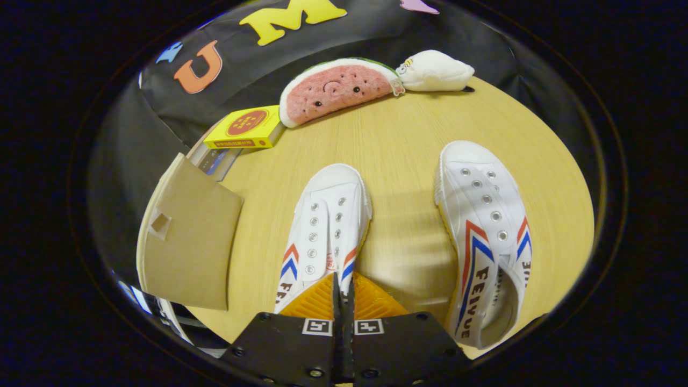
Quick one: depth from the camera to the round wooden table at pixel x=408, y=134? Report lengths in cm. It's about 25.7 cm away.
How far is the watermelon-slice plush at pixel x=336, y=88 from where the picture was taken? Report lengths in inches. Depth: 11.6 in.
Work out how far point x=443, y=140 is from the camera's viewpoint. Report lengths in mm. Estimated at 225 mm.
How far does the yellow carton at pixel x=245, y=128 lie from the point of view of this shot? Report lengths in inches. It's about 14.8 in away.
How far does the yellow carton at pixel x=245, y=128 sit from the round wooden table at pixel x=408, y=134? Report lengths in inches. Estimated: 16.2 in.
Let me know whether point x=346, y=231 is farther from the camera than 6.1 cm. Yes
